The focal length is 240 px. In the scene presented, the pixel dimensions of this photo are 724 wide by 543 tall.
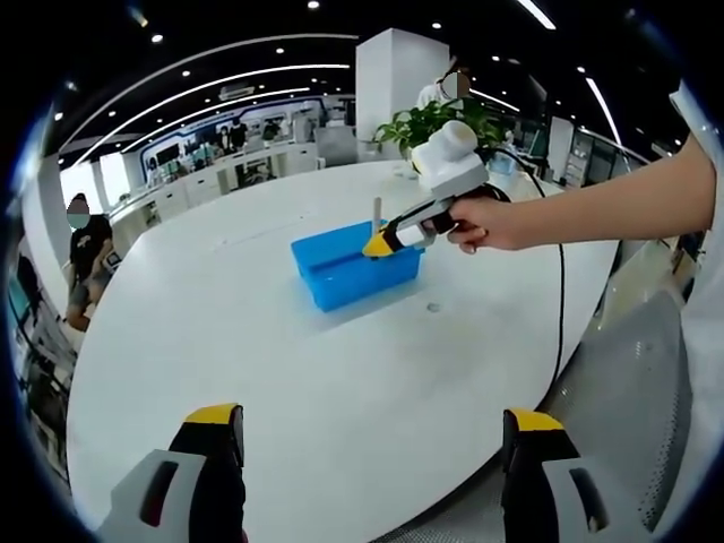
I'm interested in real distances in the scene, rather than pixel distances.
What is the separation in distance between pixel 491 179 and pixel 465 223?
1.881 ft

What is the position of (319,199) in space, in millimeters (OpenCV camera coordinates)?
(-165, -278, 659)

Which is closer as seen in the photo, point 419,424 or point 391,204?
point 419,424

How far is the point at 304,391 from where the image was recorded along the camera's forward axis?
22.4cm

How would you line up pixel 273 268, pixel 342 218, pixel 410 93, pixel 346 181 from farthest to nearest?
pixel 410 93, pixel 346 181, pixel 342 218, pixel 273 268

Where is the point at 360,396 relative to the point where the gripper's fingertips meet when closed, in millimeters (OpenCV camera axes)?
(-18, 44, 106)

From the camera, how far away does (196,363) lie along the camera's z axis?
0.24 m

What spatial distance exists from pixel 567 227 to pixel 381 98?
3.27m

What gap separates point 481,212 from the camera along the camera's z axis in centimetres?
22.8

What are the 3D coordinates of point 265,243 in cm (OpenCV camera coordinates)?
(-23.3, -10.5, 46.2)

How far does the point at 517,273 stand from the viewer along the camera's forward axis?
0.38 meters

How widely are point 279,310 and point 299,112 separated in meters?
5.82

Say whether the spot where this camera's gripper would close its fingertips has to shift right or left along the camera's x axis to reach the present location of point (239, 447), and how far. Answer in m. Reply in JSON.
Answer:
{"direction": "left", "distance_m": 0.056}

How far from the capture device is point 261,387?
22.4cm

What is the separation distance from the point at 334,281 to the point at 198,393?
0.22m

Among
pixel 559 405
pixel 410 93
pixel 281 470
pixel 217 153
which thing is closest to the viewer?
pixel 281 470

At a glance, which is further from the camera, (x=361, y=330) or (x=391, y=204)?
(x=391, y=204)

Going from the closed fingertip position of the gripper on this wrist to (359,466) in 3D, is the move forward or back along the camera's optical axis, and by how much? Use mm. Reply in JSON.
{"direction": "forward", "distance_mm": 52}

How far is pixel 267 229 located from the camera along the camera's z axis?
0.52 metres

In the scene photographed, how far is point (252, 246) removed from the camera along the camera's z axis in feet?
1.50

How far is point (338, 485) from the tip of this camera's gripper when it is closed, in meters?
0.12

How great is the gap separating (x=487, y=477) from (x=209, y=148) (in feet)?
19.47

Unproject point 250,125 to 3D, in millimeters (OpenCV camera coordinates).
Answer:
(-2752, -3719, 3768)

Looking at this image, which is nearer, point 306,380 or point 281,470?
point 281,470

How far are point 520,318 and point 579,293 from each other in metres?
0.19

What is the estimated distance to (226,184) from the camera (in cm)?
240.4

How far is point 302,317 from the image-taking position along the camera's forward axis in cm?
30.4
